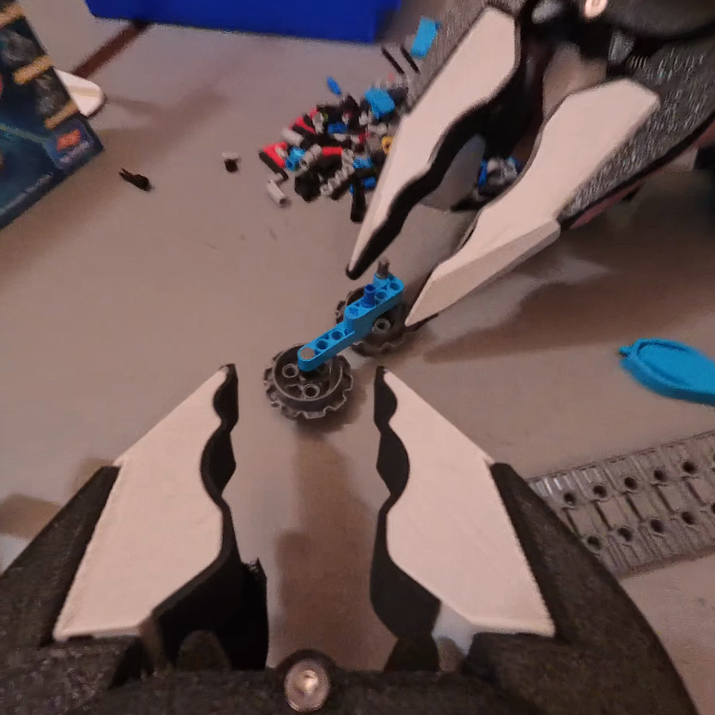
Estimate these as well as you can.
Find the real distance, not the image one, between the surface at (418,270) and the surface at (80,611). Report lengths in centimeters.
About 21.9 centimeters
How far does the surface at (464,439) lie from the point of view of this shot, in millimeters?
About 101 millimeters
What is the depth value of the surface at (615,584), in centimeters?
About 6.8 centimeters
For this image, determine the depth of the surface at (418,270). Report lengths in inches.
About 9.6 inches
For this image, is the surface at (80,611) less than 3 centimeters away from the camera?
No
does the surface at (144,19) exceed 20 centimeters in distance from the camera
Yes
